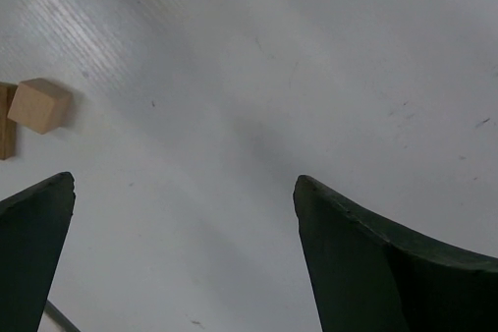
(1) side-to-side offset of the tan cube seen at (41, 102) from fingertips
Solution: From here, 105 mm left.
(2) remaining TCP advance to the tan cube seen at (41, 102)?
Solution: 110 mm from the fingertips.
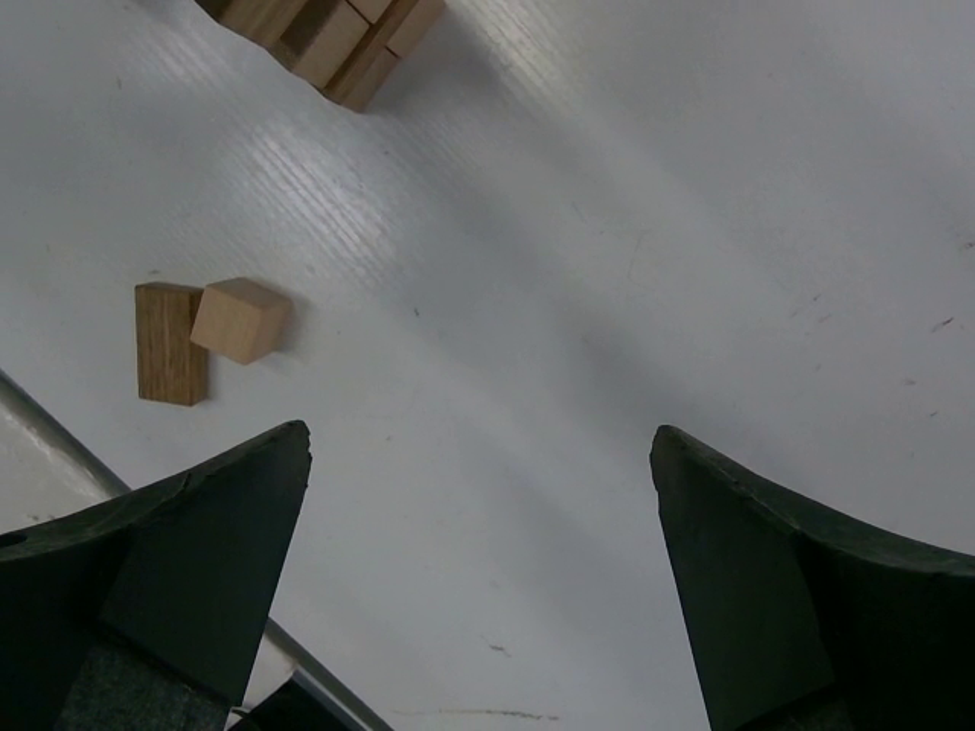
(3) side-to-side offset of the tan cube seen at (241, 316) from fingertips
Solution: From here, 113 mm left.
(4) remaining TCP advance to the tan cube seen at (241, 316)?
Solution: 109 mm from the fingertips.
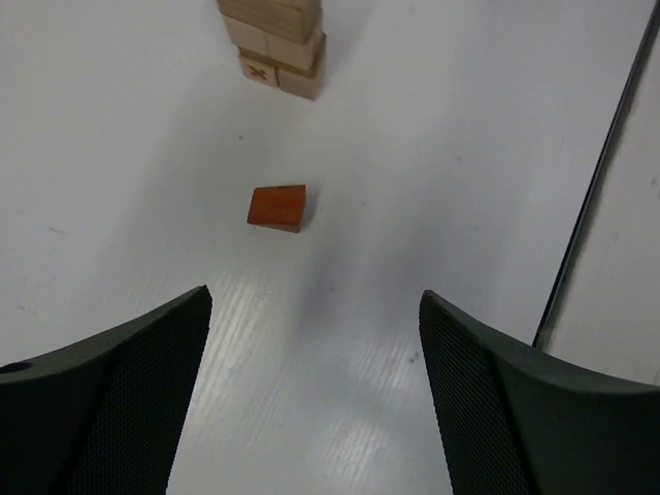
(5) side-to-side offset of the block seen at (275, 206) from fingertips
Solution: From here, 34 mm left.
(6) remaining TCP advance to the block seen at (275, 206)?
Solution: 128 mm from the fingertips.
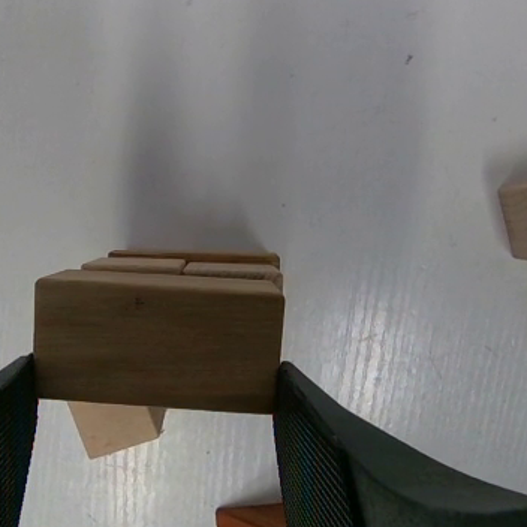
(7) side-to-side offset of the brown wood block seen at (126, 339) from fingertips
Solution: From here, 7 mm left.
